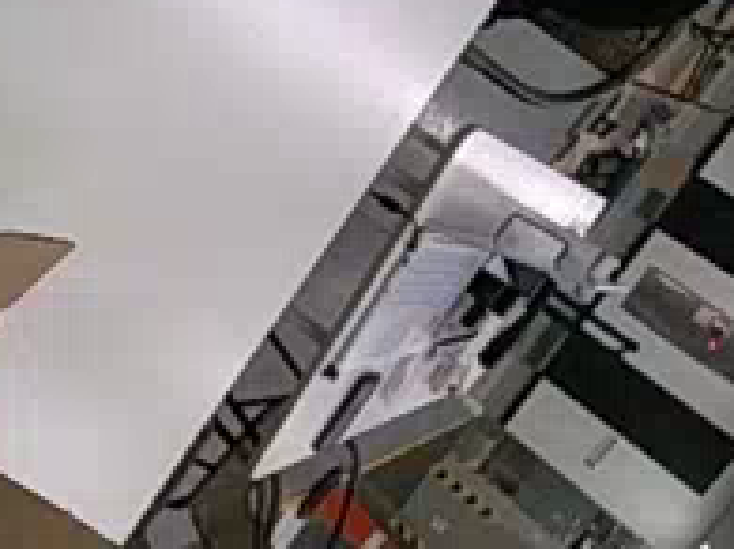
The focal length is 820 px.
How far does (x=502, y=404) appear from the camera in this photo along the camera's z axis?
336.71 inches

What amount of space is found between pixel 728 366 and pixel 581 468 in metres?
1.775

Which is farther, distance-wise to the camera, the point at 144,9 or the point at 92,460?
the point at 92,460

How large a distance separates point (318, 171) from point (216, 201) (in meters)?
0.091

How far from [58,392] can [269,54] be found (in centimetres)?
21.5

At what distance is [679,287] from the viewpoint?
26.896ft

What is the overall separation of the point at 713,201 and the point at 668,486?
295.2cm

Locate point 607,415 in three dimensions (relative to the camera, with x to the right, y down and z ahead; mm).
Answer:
(2448, 1456, 8619)

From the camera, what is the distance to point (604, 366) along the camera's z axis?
8289mm

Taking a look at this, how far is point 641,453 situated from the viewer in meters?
8.594

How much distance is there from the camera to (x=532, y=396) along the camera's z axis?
27.788ft

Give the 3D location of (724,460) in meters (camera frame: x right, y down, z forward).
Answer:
(3.488, 1.838, 8.321)

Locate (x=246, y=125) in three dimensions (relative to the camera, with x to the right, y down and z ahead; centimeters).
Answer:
(-6.3, -7.7, 41.7)

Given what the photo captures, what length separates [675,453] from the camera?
8527 mm

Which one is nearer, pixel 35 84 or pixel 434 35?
pixel 35 84

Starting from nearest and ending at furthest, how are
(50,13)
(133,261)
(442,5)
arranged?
1. (50,13)
2. (133,261)
3. (442,5)

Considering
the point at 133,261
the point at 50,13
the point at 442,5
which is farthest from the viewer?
the point at 442,5

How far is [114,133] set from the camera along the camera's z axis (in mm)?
337

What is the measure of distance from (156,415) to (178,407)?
0.023 metres

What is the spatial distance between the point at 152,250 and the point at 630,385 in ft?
28.275

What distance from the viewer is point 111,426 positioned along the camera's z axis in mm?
511

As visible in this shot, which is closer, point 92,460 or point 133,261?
point 133,261

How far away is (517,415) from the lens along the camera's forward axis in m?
8.593
